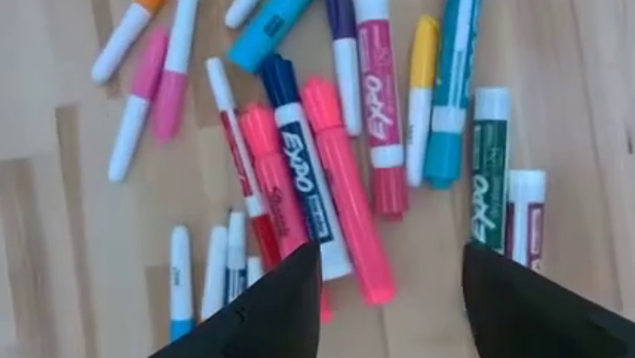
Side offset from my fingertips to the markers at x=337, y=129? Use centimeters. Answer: Left: 1.5 cm
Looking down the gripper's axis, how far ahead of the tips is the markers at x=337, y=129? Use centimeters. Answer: 14.6 cm
